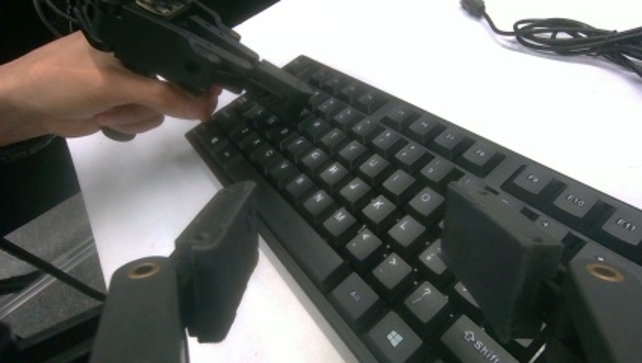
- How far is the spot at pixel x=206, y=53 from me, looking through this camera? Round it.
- 19 cm
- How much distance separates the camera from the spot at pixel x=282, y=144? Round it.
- 22 cm
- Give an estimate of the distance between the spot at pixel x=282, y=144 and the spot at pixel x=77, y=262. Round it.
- 123 cm
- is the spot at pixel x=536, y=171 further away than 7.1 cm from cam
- yes
